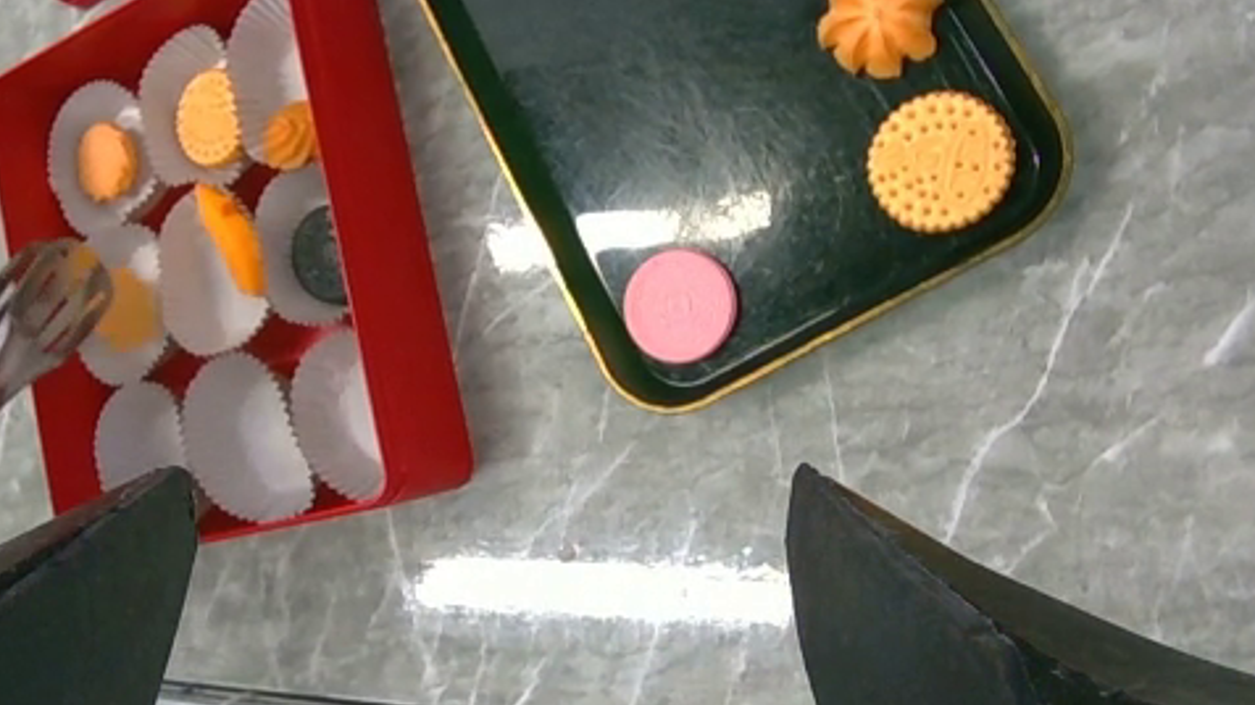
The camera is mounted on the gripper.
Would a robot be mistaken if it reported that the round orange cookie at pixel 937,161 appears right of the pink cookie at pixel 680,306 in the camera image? No
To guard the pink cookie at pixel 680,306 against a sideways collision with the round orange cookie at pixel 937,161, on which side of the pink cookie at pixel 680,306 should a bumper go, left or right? Right
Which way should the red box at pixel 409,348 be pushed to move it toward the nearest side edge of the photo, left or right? Left
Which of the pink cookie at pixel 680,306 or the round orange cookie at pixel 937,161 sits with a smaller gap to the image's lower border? The pink cookie
